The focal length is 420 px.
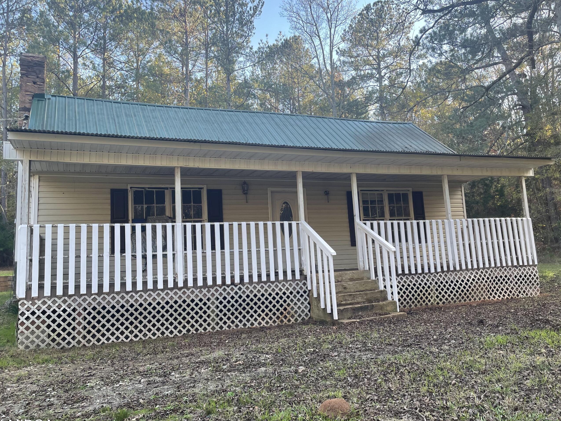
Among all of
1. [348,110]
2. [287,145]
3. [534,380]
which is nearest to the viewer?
[534,380]

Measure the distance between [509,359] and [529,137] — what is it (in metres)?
17.1

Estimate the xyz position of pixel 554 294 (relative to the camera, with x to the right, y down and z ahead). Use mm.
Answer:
(5777, 1774, 8791)

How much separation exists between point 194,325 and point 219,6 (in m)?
20.9

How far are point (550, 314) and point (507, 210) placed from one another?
1275 cm

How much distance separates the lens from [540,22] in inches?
389

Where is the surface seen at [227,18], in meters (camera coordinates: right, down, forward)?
(-2.93, -10.75, 23.41)

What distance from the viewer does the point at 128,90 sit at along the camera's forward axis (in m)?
24.6

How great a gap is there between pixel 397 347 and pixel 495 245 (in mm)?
5184

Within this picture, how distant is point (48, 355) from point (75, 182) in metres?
3.91

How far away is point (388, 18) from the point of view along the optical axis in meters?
22.2

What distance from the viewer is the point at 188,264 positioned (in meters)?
6.69

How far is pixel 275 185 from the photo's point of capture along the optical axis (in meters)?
9.97

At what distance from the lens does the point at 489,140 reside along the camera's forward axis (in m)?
19.9

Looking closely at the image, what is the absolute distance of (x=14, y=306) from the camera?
28.4 feet

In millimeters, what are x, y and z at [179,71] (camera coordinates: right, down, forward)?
(-5885, -8115, 24519)

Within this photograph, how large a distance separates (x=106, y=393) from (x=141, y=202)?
536cm

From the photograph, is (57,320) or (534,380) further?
(57,320)

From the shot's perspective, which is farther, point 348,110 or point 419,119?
point 419,119

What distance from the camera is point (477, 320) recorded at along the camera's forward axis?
6381 mm

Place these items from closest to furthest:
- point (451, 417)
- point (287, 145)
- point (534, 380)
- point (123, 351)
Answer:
point (451, 417) → point (534, 380) → point (123, 351) → point (287, 145)

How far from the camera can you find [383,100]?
955 inches

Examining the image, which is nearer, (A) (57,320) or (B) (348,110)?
(A) (57,320)
